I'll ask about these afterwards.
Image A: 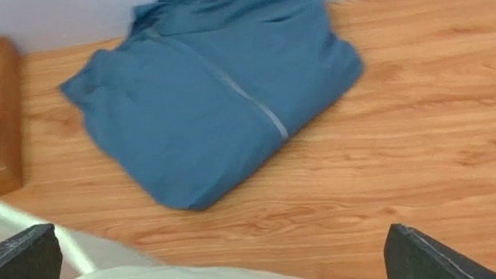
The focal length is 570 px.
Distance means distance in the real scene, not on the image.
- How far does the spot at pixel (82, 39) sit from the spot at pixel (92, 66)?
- Around 100 millimetres
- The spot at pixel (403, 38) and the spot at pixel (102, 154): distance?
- Around 415 millimetres
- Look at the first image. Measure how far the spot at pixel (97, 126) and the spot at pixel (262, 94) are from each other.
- Around 217 millimetres
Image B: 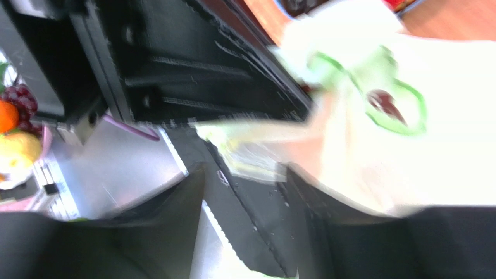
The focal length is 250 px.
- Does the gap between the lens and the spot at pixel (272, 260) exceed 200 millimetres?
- Yes
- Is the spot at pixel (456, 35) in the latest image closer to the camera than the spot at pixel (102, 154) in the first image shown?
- Yes
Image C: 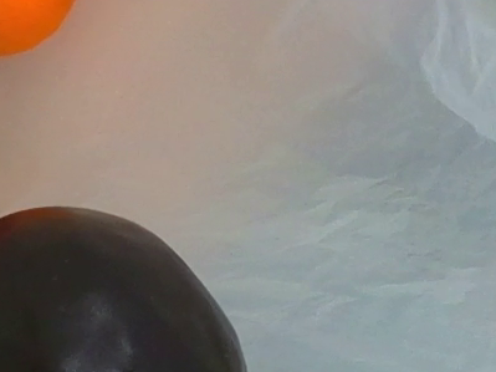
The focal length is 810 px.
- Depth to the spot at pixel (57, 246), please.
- Around 140 millimetres
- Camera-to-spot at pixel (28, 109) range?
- Around 351 millimetres
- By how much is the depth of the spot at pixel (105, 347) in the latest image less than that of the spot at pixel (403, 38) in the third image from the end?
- 606 millimetres
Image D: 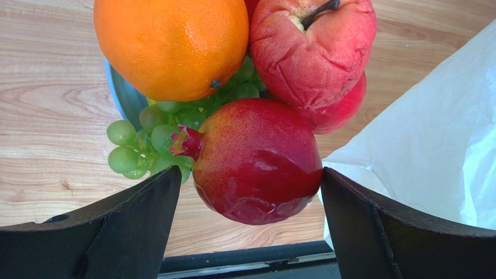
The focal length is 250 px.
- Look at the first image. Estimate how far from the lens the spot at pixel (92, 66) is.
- Around 784 millimetres
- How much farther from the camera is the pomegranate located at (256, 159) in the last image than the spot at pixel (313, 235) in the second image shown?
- 46 millimetres
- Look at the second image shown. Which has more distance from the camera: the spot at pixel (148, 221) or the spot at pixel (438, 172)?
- The spot at pixel (438, 172)
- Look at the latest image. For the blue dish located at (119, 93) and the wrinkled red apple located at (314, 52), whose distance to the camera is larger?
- The blue dish
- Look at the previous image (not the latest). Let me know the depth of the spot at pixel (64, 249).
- Around 139 millimetres
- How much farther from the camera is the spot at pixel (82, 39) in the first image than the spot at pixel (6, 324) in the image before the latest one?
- 734 millimetres
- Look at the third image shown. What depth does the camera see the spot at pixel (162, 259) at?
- Around 147 millimetres
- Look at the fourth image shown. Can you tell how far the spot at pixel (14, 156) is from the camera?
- Around 205 millimetres
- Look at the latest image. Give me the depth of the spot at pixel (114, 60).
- Around 117 millimetres
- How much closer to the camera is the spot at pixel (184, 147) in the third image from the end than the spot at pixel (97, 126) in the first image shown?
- 309 millimetres
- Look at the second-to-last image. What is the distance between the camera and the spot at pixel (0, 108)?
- Around 345 millimetres
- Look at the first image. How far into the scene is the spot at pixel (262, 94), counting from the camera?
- Around 670 millimetres
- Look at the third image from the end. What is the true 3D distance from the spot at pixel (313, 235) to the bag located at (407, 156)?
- Around 244 millimetres
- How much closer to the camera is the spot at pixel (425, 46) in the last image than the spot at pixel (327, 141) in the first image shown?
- 379 millimetres
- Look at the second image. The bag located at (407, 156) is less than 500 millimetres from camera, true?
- Yes
